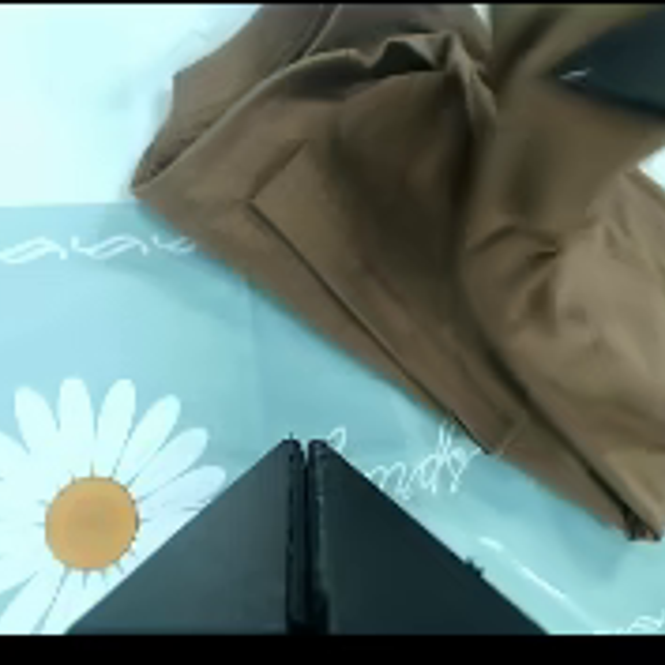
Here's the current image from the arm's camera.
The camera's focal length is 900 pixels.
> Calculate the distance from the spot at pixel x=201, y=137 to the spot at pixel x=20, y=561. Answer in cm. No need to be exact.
I get 19 cm.
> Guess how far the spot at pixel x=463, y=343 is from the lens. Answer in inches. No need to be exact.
Estimated at 17 in.
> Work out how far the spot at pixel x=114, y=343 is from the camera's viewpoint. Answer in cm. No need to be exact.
About 37 cm from the camera.
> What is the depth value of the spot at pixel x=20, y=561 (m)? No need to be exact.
0.35 m from the camera.
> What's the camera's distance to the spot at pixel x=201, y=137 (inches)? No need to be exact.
15 in.
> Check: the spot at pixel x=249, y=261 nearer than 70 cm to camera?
Yes.
